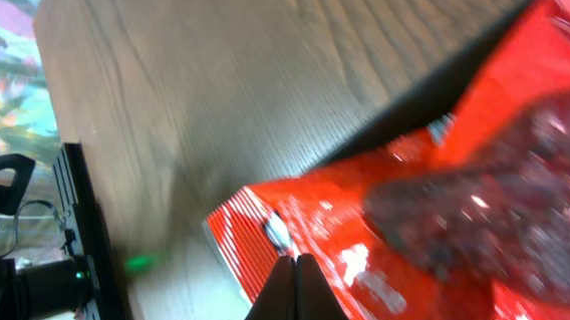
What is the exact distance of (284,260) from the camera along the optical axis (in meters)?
0.086

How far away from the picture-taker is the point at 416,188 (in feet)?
0.372

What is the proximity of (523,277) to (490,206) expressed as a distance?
0.086 ft

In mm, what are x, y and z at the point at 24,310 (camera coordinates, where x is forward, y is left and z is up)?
(353, 281, -163)

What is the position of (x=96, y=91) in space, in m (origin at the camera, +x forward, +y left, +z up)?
(0.472, 0.271, 0.098)

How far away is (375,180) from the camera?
0.408 feet

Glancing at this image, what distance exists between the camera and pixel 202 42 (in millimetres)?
324

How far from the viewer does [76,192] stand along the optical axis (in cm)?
45.9

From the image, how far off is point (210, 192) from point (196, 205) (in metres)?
0.025

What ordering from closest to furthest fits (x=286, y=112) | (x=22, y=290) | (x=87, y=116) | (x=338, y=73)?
1. (x=338, y=73)
2. (x=286, y=112)
3. (x=22, y=290)
4. (x=87, y=116)

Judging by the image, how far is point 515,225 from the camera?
3.90 inches

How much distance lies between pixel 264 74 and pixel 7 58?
104.5cm

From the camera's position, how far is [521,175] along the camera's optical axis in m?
0.096

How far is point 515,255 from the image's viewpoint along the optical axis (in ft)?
0.333

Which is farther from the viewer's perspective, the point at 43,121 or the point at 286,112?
the point at 43,121

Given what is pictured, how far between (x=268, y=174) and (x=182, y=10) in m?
0.212

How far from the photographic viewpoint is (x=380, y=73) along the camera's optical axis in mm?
211

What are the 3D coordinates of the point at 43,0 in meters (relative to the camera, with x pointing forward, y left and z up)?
(0.626, 0.461, 0.305)

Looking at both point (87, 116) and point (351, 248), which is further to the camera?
point (87, 116)

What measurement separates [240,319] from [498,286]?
0.742 ft

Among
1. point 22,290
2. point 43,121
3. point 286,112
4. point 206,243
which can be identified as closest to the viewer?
point 286,112

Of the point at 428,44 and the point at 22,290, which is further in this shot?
the point at 22,290

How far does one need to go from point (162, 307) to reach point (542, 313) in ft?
1.153
